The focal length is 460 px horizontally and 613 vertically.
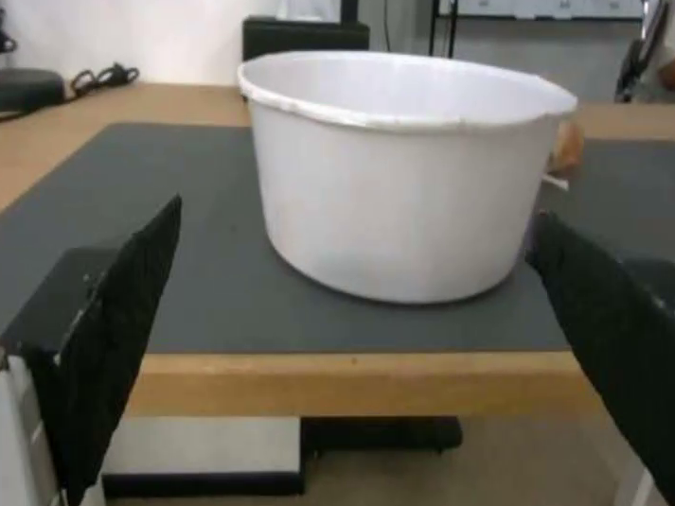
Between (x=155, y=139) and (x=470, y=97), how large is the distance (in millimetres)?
363

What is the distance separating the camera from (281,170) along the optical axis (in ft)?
0.937

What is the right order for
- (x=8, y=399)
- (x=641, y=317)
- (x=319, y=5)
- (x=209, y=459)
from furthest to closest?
(x=209, y=459), (x=319, y=5), (x=641, y=317), (x=8, y=399)

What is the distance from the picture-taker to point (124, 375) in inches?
3.90

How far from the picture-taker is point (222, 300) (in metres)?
0.293

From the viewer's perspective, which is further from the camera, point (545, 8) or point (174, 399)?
point (545, 8)

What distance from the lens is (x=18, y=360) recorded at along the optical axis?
0.077m

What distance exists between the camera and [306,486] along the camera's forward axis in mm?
1202

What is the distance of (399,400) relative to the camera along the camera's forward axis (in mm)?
259

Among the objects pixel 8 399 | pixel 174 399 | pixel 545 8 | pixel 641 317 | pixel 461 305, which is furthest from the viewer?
pixel 545 8

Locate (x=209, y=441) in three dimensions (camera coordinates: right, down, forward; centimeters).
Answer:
(-31.8, 35.1, 114.7)

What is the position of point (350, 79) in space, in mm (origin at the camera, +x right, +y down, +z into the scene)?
(13, -124, 433)

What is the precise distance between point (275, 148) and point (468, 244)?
129 millimetres

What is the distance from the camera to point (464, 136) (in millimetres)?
256

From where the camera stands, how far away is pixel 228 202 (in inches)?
16.09

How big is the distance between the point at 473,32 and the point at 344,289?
3.025m

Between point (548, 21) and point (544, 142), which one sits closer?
point (544, 142)

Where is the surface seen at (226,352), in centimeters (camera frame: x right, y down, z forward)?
(-6.2, 4.1, 25.6)

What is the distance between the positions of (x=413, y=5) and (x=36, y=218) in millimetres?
2896

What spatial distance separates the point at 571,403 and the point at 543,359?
2.2cm

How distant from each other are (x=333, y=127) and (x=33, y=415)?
0.198 metres

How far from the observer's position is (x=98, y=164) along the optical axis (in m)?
0.466
